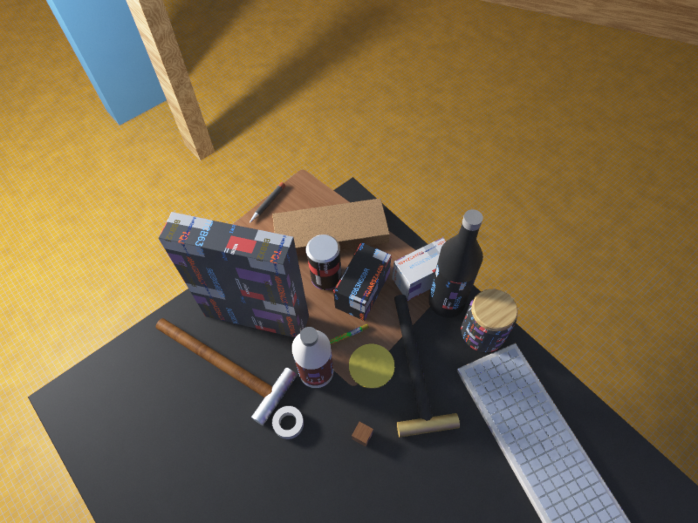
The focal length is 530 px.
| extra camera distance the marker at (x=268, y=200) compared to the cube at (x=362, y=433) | 29 centimetres |
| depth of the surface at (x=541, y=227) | 221 centimetres |
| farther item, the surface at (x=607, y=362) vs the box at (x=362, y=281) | The surface at (x=607, y=362) |
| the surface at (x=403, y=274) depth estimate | 105 centimetres |
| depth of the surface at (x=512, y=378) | 100 centimetres |
